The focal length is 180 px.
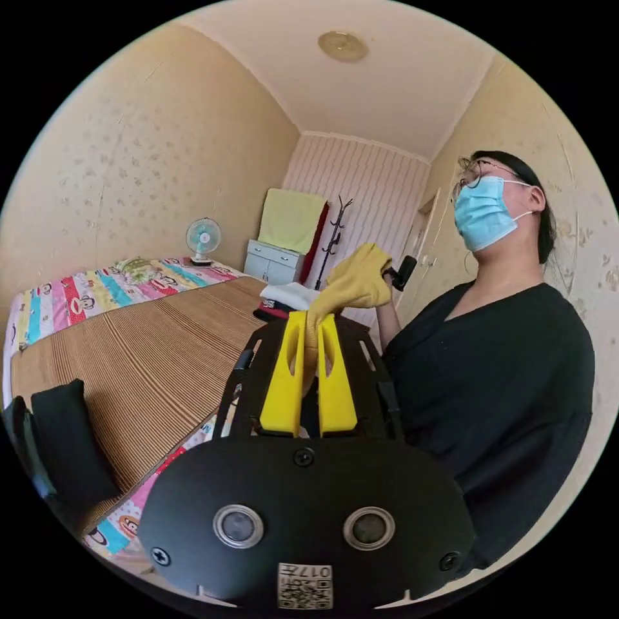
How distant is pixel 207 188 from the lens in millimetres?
1441

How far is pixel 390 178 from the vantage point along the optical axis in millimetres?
1997

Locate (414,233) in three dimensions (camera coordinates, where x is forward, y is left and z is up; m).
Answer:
(2.112, -1.378, 1.111)

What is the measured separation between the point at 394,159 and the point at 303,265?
2.107 meters

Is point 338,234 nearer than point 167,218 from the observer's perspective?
No

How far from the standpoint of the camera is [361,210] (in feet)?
7.417

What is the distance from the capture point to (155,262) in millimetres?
1241

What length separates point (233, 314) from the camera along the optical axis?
3.263 feet

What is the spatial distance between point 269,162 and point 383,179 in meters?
1.612

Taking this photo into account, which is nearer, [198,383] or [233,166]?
[198,383]

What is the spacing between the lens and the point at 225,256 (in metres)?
2.153

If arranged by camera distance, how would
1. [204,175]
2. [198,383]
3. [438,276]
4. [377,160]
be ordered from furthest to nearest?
[377,160] > [204,175] > [438,276] > [198,383]

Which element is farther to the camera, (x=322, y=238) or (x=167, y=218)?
(x=322, y=238)

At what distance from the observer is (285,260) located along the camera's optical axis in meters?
2.336

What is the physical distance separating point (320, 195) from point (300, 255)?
39.81 inches

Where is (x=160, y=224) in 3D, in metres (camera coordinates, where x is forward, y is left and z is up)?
(1.186, 1.382, 0.825)

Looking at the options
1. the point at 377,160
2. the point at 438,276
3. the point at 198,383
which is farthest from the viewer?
the point at 377,160

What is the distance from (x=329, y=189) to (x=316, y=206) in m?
0.467

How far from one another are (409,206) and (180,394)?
115.82 inches

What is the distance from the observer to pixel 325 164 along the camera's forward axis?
7.145 feet

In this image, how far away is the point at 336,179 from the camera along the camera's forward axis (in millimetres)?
2211

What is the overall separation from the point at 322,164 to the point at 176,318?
9.232 feet

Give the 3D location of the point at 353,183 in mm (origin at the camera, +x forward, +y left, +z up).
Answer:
(2166, -581, 1881)
